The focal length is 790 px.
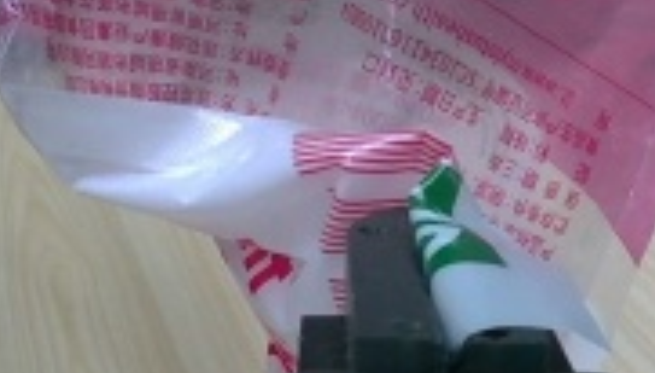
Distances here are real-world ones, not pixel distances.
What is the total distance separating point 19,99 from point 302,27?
0.048 metres

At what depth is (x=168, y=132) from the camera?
13.5 cm

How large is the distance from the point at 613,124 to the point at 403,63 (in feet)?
0.132

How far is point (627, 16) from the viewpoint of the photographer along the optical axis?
0.445ft

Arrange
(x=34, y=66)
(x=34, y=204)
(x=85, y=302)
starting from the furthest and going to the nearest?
1. (x=34, y=204)
2. (x=85, y=302)
3. (x=34, y=66)

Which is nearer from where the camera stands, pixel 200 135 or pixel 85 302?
pixel 200 135

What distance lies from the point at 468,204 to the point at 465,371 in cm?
4.9

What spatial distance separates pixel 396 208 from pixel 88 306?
24.9 centimetres

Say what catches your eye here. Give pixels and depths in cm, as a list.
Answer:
- bag (378, 30): 13.3 cm

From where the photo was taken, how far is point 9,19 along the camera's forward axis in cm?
12.7

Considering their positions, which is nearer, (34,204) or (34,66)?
(34,66)

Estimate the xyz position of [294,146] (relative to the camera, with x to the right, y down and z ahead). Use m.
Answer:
(-0.005, -0.007, 0.135)

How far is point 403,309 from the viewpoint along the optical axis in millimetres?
83

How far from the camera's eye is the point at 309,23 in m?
0.133

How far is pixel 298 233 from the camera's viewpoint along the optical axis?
0.455ft

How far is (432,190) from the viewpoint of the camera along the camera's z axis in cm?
12.5

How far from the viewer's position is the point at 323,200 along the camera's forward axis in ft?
0.446

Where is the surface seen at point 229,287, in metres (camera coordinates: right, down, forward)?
(-0.042, 0.044, 0.342)
